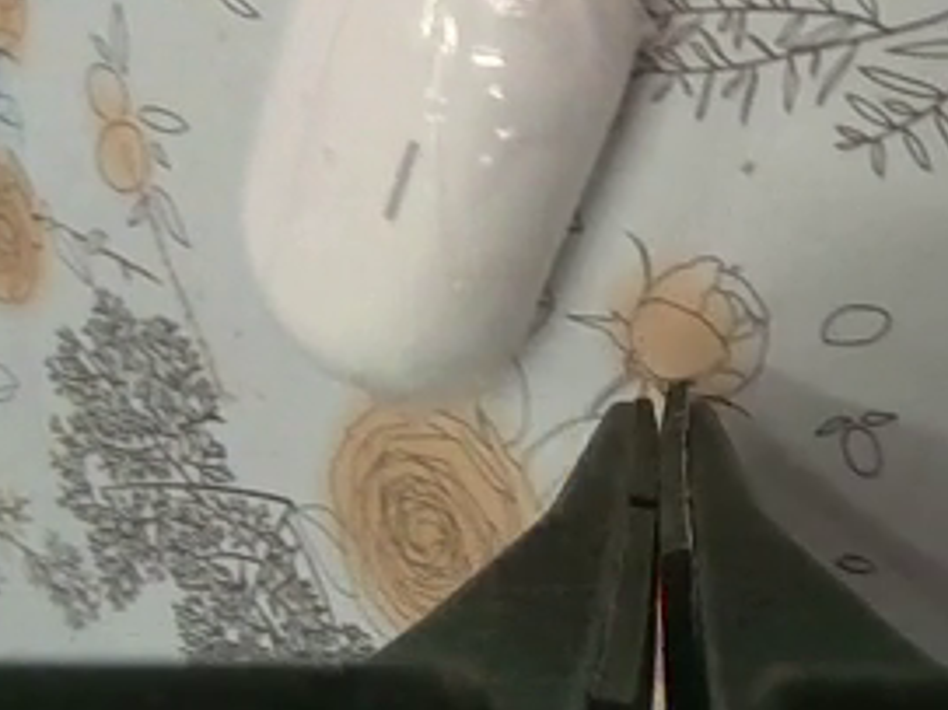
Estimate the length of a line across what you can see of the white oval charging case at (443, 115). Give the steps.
Physical size ≈ 3.7 cm
Edges: (280, 55), (588, 170)
Size in the image = sqrt((588 - 280)^2 + (170 - 55)^2) = 329 px
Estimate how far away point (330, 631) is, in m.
0.21
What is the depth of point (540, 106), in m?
0.14
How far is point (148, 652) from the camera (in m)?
0.24
